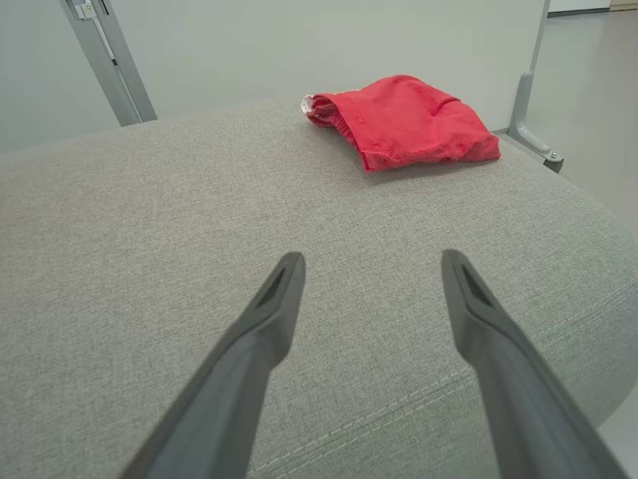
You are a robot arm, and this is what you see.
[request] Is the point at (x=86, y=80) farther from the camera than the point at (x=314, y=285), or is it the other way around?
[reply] point at (x=86, y=80)
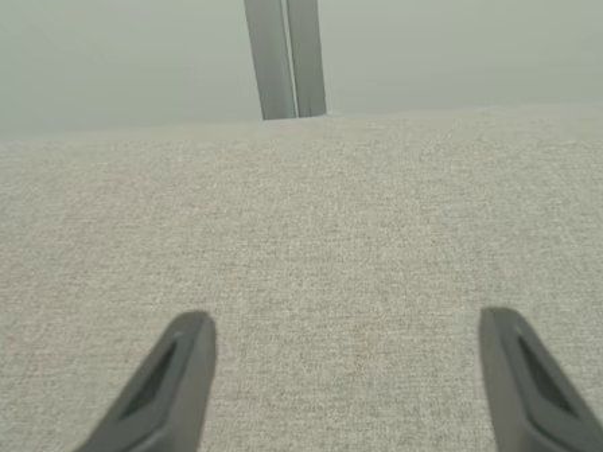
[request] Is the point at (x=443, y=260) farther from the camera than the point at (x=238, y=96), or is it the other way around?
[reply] point at (x=238, y=96)
